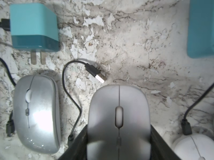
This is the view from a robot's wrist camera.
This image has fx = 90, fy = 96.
The true length of the silver mouse at <36, 110>, not its pixel size, is 10 cm.
